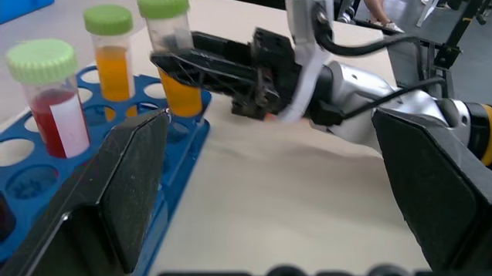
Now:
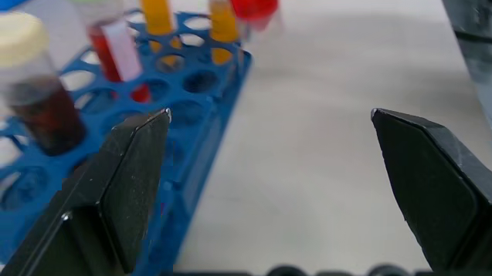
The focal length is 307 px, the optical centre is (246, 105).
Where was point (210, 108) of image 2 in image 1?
[156, 198]
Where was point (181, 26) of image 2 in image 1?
[139, 93]
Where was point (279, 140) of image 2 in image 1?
[227, 226]
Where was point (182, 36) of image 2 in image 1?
[139, 104]
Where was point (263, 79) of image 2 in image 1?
[219, 151]
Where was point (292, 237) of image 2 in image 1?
out of view
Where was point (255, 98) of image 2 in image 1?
[208, 173]
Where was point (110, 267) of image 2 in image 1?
on the gripper
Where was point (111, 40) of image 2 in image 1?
[58, 119]
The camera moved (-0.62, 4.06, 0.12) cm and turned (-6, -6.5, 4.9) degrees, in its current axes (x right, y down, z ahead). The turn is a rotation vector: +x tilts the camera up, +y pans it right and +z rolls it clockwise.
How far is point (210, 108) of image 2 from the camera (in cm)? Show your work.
In image 1: (156, 198)
Lens distortion: small
With the camera's turn undone = (156, 198) rotated by (6, 6.5, -4.9) degrees = (201, 168)
Disparity in y = 168 − 108 = 60 px
Pixels from centre = 168 − 105 = 63 px
Depth = (focal length × move down − pixels from centre × move ahead) ÷ disparity = (307 × 4.06 − 63 × 0.12) ÷ 60 = (1246.42 − 7.56) ÷ 60 = 1238.86 ÷ 60 = 20.6 cm
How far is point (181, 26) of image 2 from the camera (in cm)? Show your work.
In image 1: (139, 93)
Lens distortion: small
With the camera's turn undone = (139, 93) rotated by (6, 6.5, -4.9) degrees = (174, 69)
Disparity in y = 69 − 26 = 43 px
Pixels from centre = 69 − 105 = -36 px
Depth = (focal length × move down − pixels from centre × move ahead) ÷ disparity = (307 × 4.06 − (-36) × 0.12) ÷ 43 = (1246.42 − (-4.32)) ÷ 43 = 1250.74 ÷ 43 = 29.1 cm
